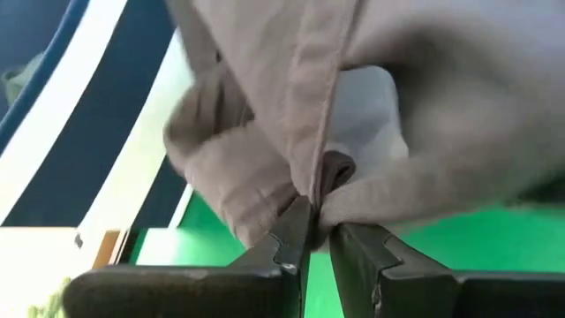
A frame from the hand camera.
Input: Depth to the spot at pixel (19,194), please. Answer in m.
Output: ~0.245 meters
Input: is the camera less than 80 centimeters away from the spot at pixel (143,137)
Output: Yes
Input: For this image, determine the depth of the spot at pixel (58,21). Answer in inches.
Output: ~17.2 inches
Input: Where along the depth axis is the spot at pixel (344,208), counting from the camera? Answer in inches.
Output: ~3.6 inches
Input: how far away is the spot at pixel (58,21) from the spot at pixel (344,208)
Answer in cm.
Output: ~55.8 centimeters
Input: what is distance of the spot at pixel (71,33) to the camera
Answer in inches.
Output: ~9.6 inches
